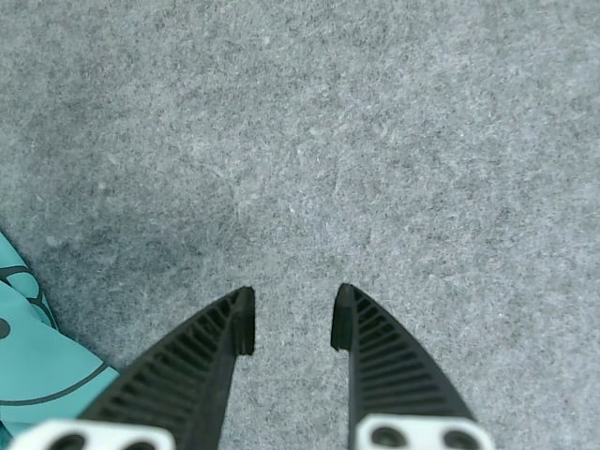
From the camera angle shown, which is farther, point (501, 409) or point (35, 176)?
point (35, 176)

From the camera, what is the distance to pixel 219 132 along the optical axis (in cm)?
21.7

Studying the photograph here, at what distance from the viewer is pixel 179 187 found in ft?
0.722

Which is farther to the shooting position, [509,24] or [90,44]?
[90,44]

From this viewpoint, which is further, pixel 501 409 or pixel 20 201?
pixel 20 201

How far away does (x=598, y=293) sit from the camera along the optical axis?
18.8cm

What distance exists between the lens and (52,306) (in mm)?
230

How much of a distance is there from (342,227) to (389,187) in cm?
2.9

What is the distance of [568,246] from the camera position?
0.191 metres

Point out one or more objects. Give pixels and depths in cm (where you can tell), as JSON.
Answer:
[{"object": "teal shirt", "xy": [37, 367]}, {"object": "grey desk", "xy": [375, 142], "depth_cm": 20.5}]

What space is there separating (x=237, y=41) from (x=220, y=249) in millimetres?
106

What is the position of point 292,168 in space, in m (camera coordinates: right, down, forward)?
(-0.001, -0.025, 0.211)

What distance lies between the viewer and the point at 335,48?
0.685ft

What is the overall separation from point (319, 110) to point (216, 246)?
0.085 meters

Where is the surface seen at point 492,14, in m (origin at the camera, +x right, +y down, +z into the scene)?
(0.092, -0.095, 0.198)

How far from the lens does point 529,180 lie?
0.635 feet

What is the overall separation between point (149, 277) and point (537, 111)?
0.203 metres

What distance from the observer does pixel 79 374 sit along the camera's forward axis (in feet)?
0.591
